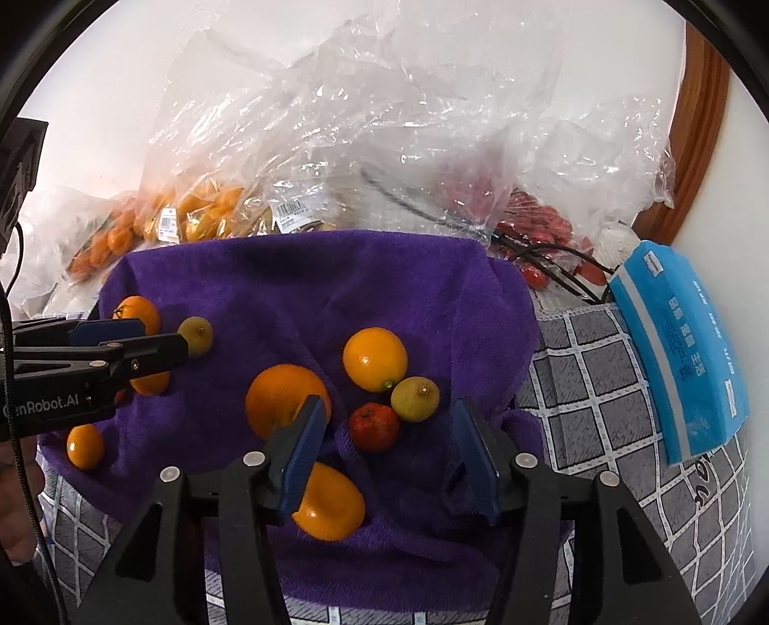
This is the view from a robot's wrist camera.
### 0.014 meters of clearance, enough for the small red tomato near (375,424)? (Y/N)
N

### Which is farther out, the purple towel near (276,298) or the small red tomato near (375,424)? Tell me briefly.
The purple towel lies farther out.

